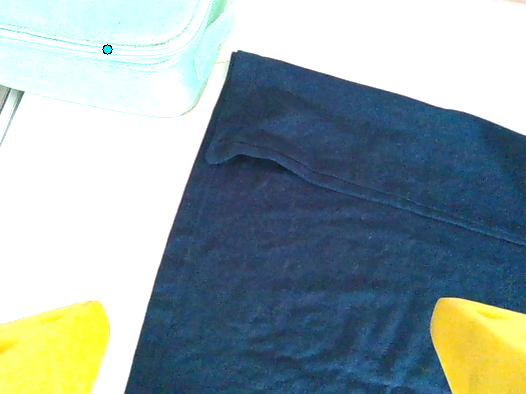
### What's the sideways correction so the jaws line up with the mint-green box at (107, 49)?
Maybe 12.0 centimetres to the left.

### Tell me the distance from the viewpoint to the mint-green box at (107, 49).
It's about 23.9 centimetres away.

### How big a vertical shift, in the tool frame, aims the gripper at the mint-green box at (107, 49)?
Roughly 6.7 centimetres up.

